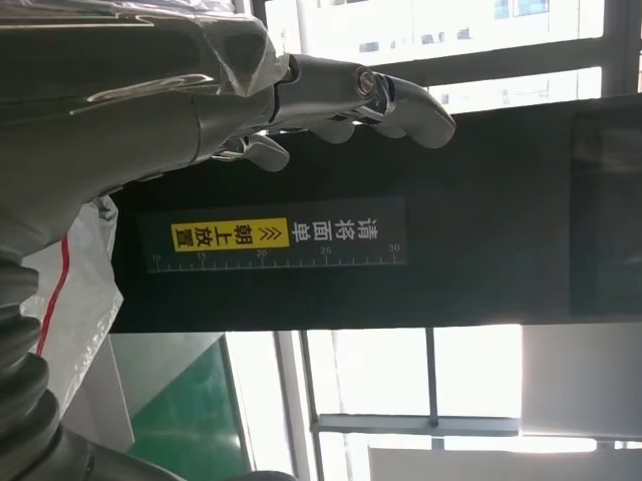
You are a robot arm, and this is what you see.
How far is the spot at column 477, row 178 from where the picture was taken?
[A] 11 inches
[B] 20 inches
A
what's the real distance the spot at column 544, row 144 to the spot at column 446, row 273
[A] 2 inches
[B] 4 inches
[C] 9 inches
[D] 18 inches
B
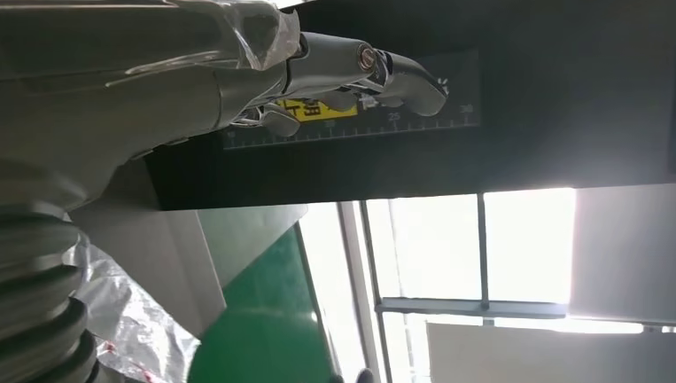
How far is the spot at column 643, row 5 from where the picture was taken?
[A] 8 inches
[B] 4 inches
A
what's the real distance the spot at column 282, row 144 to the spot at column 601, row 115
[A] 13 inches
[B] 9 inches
B
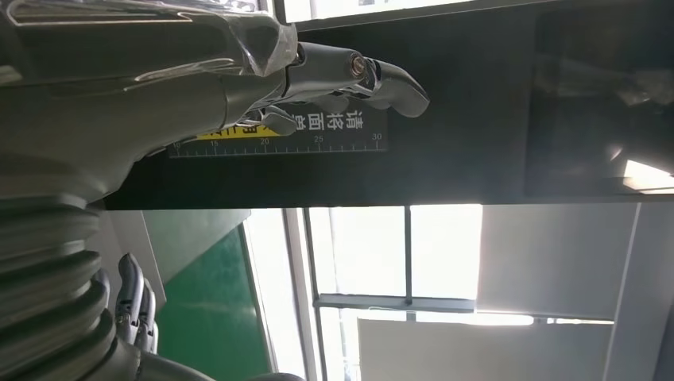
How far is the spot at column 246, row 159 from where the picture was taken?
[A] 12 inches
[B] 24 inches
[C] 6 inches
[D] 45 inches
A
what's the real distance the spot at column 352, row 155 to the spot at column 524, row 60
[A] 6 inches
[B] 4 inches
A
